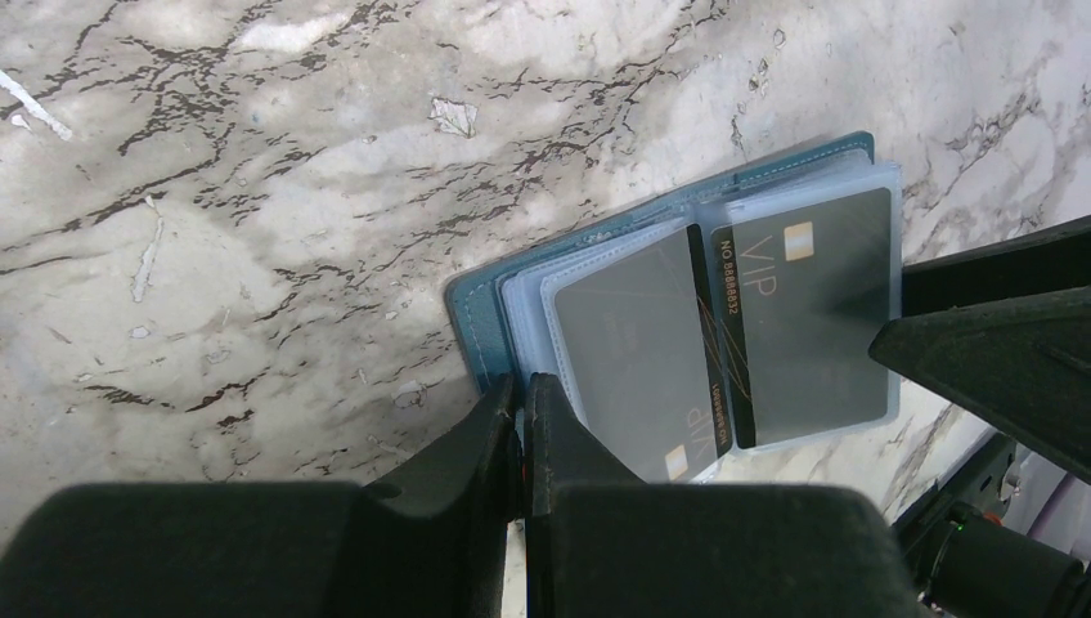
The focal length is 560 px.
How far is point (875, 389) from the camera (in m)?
0.191
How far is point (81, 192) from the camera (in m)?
0.098
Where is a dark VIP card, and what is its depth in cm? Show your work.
Location: (804, 258)
Opposite edges: (721, 332), (889, 306)
Size in pixels = √((889 - 721)² + (332 - 306)²) = 170 px
Real size ≈ 5.5 cm
Depth = focal length × real size / size in pixels = 560 × 5.5 / 170 = 18.1 cm
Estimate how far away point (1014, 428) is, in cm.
14.5
